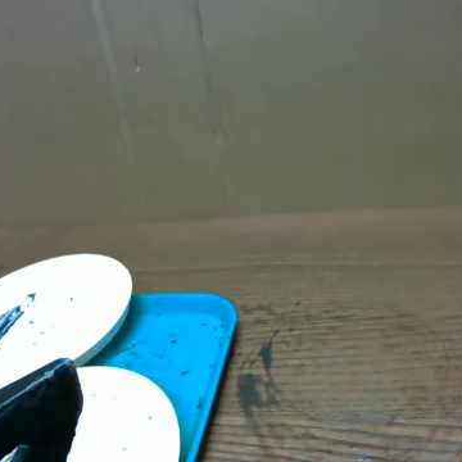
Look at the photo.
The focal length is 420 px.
Right now, the white plate at 45,315 is 16.2 in from the gripper tips.
The light blue plate at 171,344 is positioned to the gripper's left.
Depth-wise, along the approach, the light blue plate at 171,344 lies in front of the fingers by 9.1 in.
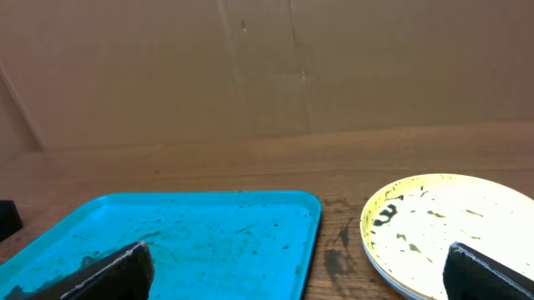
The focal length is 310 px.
Right now, the yellow-green plate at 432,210 is 12.1 in from the gripper tips.
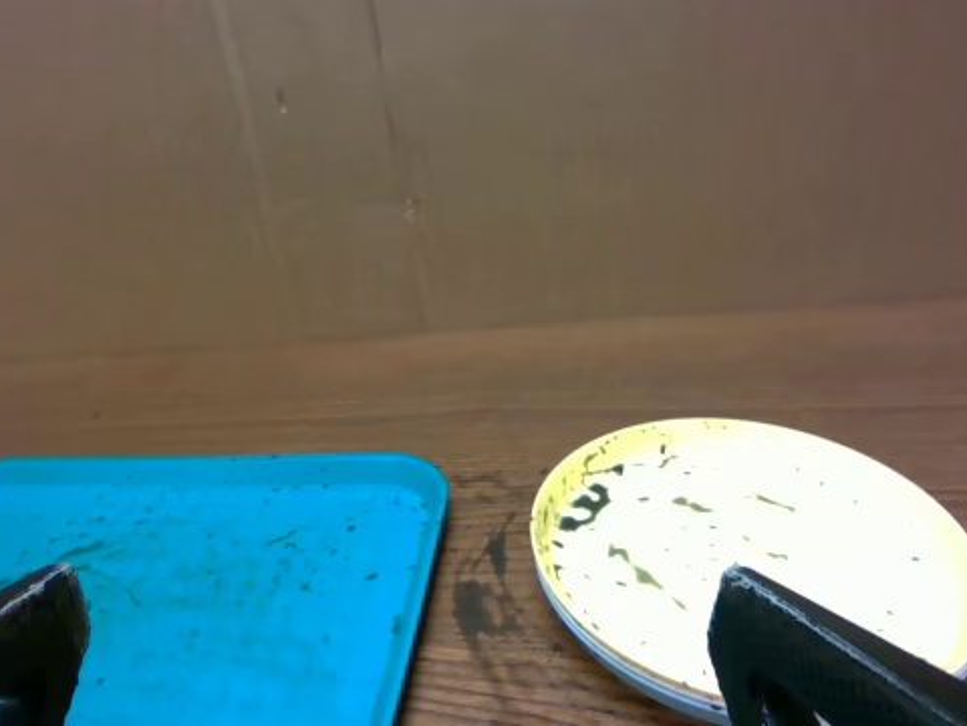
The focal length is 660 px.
Right now, the yellow-green plate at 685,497 is 12.1 in from the gripper tips.
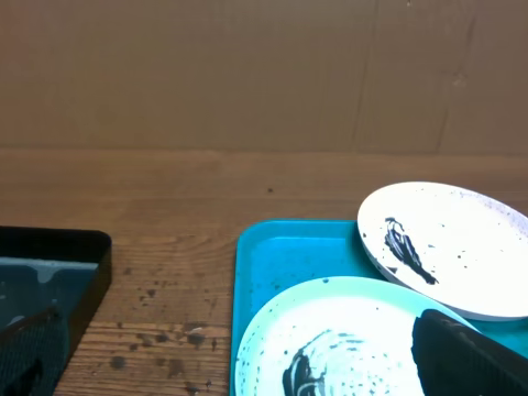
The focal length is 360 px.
Right now, the white plate at 495,274 is 13.5 in from the gripper tips.
